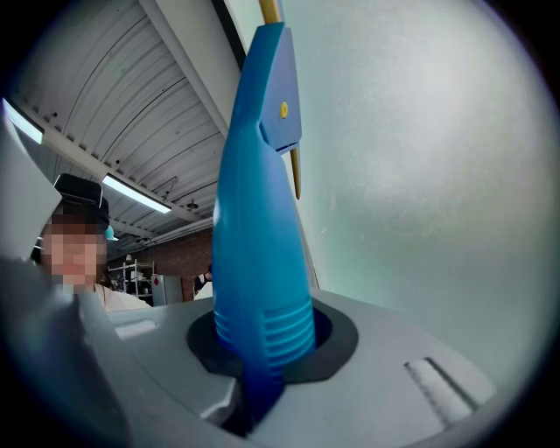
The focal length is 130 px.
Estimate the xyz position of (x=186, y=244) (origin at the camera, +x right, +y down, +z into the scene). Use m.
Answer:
(-2.213, 0.653, 2.907)

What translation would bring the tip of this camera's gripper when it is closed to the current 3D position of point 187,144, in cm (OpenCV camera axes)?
(-109.6, -96.4, 125.0)

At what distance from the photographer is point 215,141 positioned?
1448 millimetres

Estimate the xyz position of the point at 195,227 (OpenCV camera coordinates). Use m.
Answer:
(-1.818, 0.220, 2.732)

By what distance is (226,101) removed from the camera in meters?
0.86

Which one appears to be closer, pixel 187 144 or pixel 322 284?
pixel 322 284

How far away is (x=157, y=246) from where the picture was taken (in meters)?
3.04

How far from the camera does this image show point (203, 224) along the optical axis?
2.67 meters

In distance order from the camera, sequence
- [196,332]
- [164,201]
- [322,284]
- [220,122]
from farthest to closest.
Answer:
1. [164,201]
2. [220,122]
3. [322,284]
4. [196,332]

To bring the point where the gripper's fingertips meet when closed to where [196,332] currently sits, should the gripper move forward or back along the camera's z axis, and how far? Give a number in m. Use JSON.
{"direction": "back", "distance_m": 0.061}

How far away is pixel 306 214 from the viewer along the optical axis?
49.4 cm

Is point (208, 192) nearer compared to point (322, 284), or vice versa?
point (322, 284)

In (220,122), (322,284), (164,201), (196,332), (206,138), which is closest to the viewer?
(196,332)

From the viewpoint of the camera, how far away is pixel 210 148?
4.970 feet

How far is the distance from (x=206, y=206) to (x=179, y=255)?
1.46 meters

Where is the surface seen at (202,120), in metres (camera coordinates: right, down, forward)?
(-0.805, -1.066, 1.151)

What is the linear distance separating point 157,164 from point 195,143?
68.5 cm

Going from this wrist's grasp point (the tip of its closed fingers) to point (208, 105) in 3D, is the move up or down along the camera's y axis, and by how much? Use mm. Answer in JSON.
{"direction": "up", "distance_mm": 1047}

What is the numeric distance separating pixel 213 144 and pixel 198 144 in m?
0.20

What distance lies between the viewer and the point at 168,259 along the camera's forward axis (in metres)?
2.85

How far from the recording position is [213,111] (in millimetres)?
959

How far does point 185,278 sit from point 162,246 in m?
1.30

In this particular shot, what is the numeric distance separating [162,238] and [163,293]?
4.616 ft

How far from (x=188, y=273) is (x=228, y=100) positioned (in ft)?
10.93

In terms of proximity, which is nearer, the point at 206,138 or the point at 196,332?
the point at 196,332

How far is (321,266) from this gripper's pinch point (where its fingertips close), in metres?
0.39

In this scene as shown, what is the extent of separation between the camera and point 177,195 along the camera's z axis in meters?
2.12
